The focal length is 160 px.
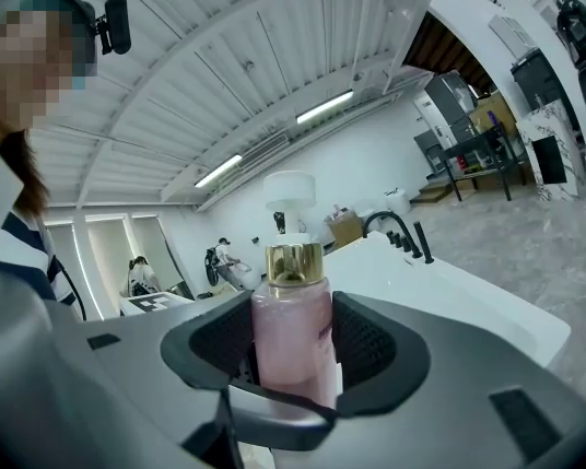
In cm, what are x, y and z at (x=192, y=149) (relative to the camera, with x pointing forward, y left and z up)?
(227.6, 168.4, 138.0)

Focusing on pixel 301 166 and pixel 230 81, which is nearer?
pixel 230 81

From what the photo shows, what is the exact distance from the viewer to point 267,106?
85.39 inches

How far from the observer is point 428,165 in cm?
314.5

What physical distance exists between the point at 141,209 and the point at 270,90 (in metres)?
3.294

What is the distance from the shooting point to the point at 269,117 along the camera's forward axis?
7.265 feet

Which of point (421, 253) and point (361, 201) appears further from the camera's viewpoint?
point (361, 201)

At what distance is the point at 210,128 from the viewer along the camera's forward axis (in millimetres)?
2039

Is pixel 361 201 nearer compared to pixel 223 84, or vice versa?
pixel 223 84

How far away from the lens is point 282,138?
3.019m

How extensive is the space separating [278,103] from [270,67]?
0.705 meters

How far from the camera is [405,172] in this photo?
330.3 cm

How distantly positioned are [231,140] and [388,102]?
393.2 cm

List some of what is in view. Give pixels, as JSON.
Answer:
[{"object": "bottle", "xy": [291, 320]}]

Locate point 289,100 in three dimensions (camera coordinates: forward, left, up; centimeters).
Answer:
(210.5, 6.3, 211.4)

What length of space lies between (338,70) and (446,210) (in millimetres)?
2830

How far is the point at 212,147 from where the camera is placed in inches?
97.09

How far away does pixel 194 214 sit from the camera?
13.035 ft
